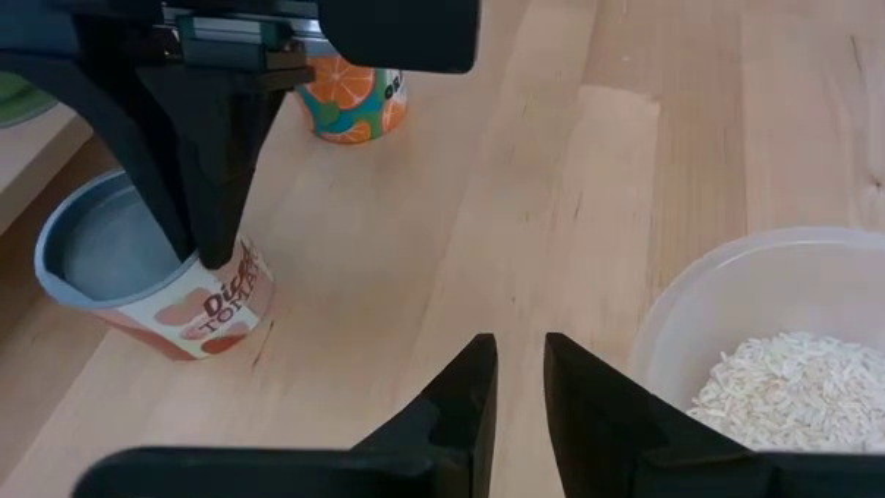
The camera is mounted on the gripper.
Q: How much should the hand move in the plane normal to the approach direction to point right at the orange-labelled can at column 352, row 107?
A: left by 7.4 centimeters, then up by 5.0 centimeters
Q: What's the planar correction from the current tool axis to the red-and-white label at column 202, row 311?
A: left by 11.6 centimeters, then down by 2.3 centimeters
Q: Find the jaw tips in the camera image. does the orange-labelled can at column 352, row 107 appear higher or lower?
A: higher
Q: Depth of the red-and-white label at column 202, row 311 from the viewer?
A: 18.4 centimeters
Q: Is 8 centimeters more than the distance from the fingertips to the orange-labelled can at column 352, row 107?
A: no
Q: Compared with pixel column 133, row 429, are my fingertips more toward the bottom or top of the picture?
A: top
